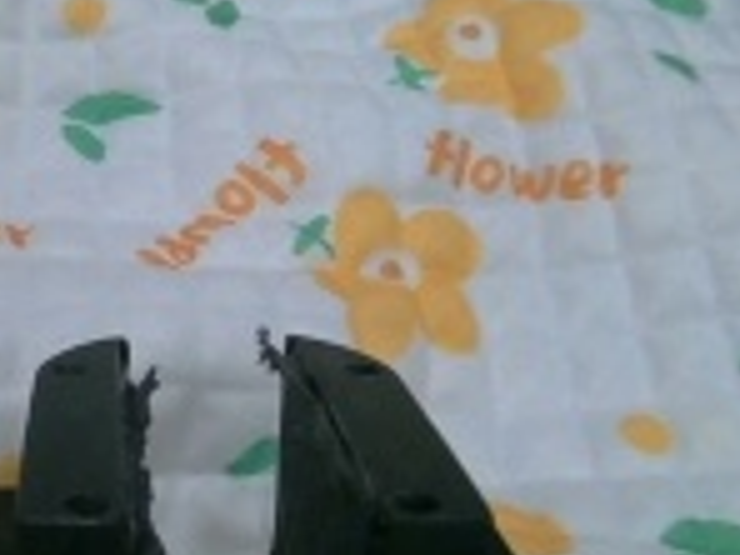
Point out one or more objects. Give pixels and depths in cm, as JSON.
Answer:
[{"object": "white fabric", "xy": [437, 147], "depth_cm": 16.8}]

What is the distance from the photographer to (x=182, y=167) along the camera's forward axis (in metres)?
0.156

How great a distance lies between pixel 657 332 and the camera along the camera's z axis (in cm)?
16.1

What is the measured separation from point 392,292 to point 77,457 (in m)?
0.080

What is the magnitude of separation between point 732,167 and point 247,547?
3.78 inches

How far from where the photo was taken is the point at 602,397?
15.4 centimetres

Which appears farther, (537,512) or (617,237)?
(617,237)

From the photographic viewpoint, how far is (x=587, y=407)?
153 millimetres

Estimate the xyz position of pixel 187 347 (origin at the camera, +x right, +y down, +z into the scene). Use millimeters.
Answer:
(-21, 8, 124)

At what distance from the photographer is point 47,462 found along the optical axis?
77mm

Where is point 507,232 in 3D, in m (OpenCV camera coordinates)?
(0.018, -0.006, 0.167)

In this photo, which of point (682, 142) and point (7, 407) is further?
point (682, 142)

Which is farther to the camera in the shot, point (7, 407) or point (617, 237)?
point (617, 237)

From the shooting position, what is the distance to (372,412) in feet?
0.291

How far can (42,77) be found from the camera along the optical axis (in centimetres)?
16.0

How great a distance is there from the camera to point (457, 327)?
0.511ft
